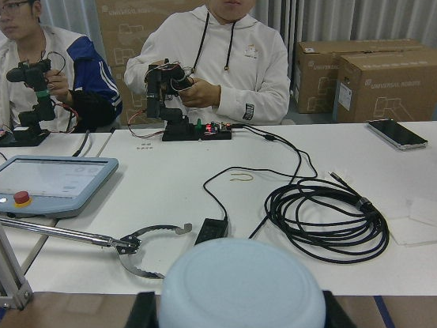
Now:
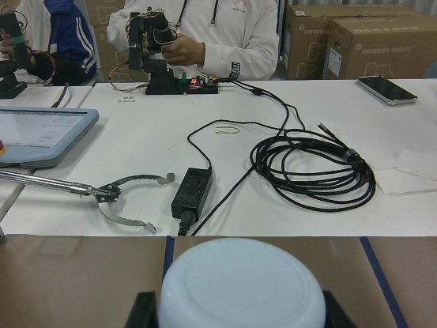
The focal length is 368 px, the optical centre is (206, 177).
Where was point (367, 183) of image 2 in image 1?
[380, 233]
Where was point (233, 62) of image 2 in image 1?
[247, 104]
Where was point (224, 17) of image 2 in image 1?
[237, 64]
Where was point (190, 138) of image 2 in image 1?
[205, 186]
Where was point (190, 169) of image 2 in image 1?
[206, 220]
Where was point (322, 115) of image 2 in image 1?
[334, 162]
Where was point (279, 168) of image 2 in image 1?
[293, 218]
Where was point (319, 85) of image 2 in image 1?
[330, 129]
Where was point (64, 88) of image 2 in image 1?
[85, 135]
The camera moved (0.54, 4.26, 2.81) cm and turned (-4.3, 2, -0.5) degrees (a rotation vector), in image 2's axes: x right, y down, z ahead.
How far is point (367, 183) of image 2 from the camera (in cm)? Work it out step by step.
In image 1: (380, 233)
Lens distortion: small
With the camera's turn undone = (380, 233) rotated by (4.3, -2, 0.5) degrees = (363, 206)
Parallax in y = 206 - 183 = 23 px
Pixels from centre = 206 - 177 = 29 px
Depth = (focal length * move down - pixels from centre * move ahead) / parallax = (368 * 4.26 - 29 * 2.81) / 23 = (1567.68 - 81.49) / 23 = 1486.19 / 23 = 64.6 cm
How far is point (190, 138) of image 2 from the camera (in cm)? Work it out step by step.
In image 1: (205, 186)
Lens distortion: small
With the camera's turn undone = (205, 186) rotated by (4.3, -2, 0.5) degrees = (192, 158)
Parallax in y = 158 - 138 = 20 px
Pixels from centre = 158 - 177 = -19 px
Depth = (focal length * move down - pixels from centre * move ahead) / parallax = (368 * 4.26 - (-19) * 2.81) / 20 = (1567.68 - (-53.39)) / 20 = 1621.07 / 20 = 81.1 cm
